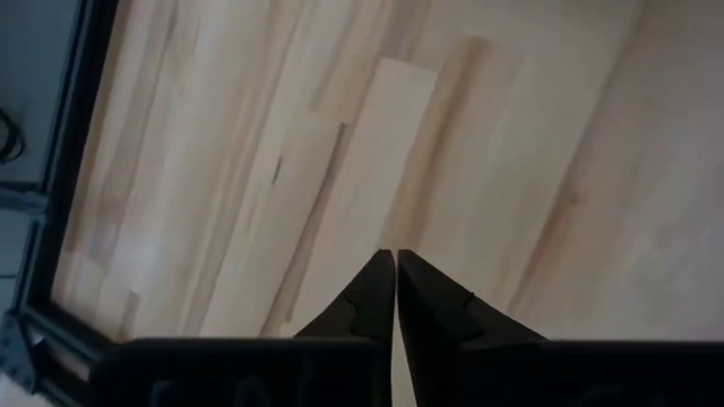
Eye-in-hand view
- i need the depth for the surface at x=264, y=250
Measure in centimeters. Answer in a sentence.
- The camera is separated from the surface at x=264, y=250 by 28.4 cm.
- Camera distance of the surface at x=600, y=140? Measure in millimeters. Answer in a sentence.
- Along the camera's viewing axis, the surface at x=600, y=140 is 210 mm out.
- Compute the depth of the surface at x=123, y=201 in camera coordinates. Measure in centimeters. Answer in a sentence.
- The range from the camera to the surface at x=123, y=201 is 32.8 cm.
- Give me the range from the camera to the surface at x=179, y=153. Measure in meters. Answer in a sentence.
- Looking through the camera, the surface at x=179, y=153 is about 0.306 m away.
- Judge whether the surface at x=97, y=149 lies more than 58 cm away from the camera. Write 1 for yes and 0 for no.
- 0
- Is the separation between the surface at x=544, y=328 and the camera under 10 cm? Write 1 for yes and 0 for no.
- 0
